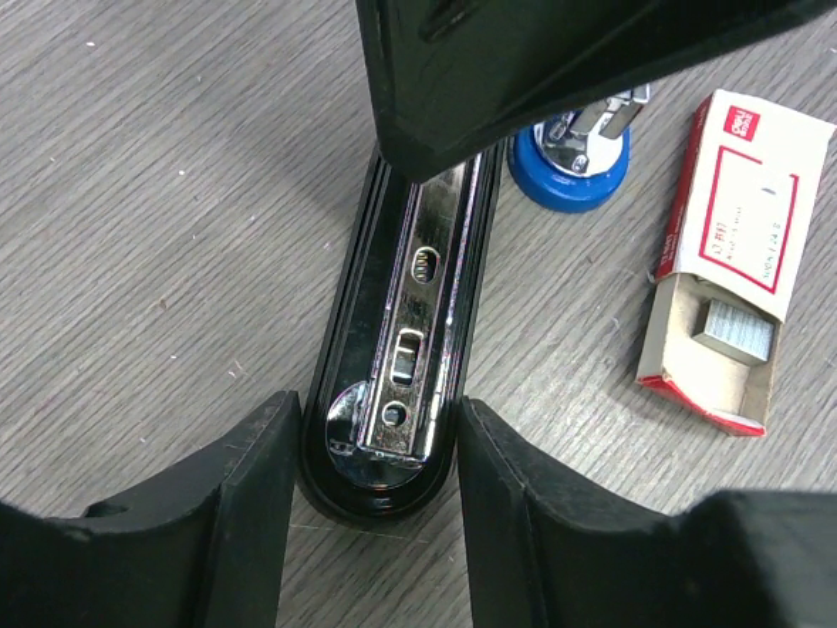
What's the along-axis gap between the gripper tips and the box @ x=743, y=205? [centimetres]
around 5 centimetres
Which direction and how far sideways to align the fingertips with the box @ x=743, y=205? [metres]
0.11 metres right
